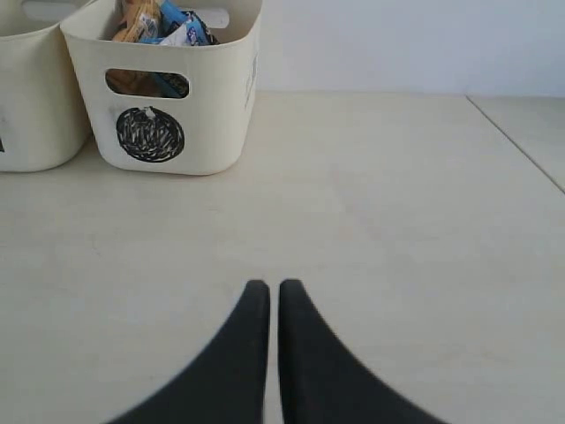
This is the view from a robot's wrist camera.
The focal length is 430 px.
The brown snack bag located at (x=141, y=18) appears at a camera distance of 0.492 meters.
